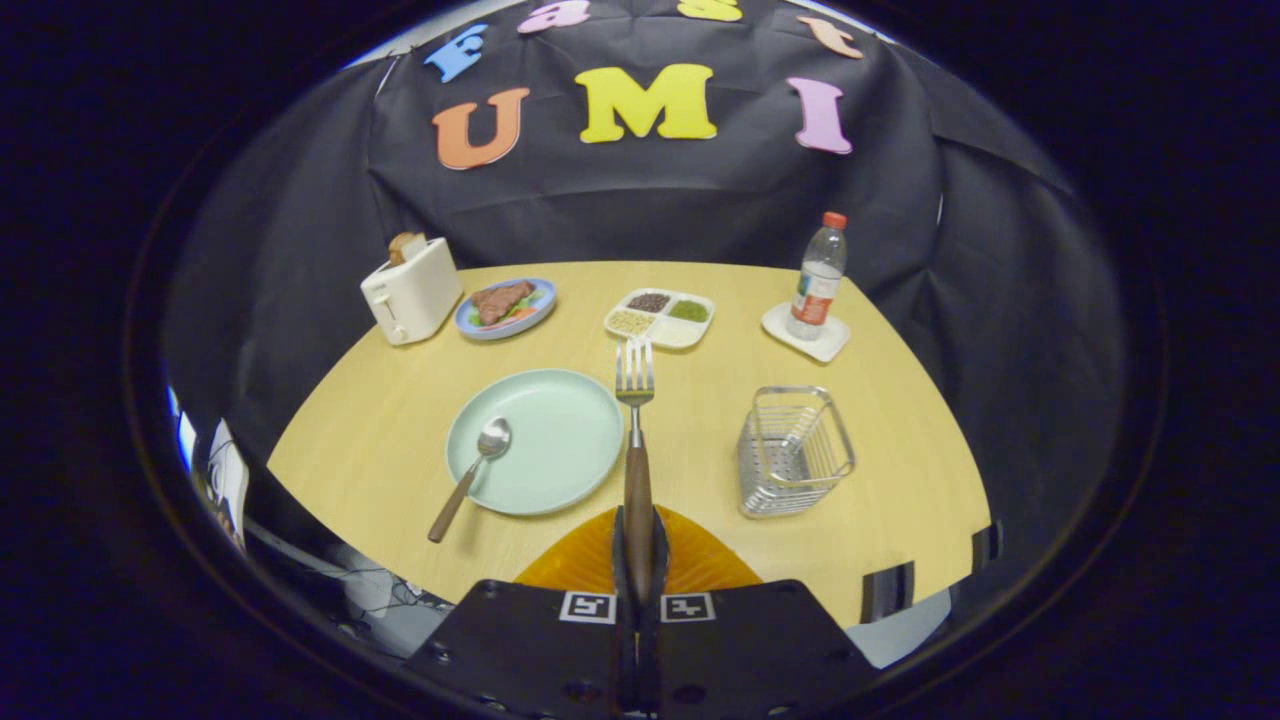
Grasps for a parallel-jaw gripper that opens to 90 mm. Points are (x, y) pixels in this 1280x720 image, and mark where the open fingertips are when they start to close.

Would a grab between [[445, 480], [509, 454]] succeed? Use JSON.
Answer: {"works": true}

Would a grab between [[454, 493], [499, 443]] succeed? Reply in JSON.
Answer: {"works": false, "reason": "slips"}

